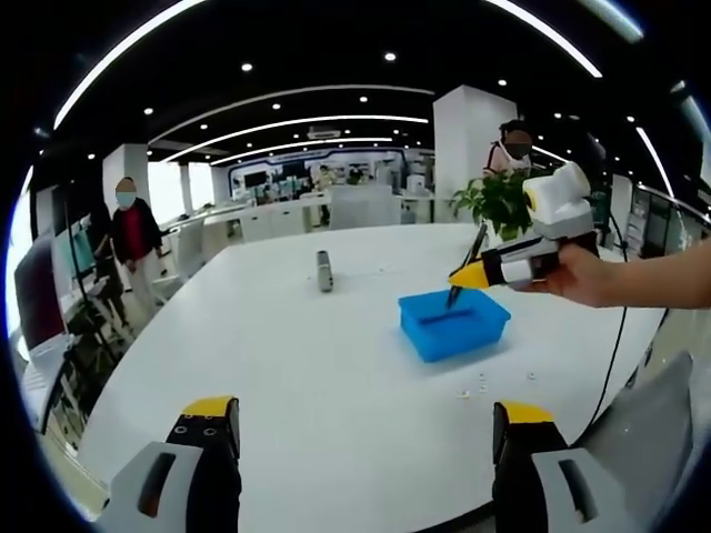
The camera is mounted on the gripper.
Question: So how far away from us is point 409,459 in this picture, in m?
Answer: 0.20 m

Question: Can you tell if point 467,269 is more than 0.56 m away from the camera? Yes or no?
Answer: No

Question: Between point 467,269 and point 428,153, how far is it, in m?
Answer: 5.79 m

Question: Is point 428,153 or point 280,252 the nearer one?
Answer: Point 280,252

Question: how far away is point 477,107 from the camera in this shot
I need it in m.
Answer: 2.26 m

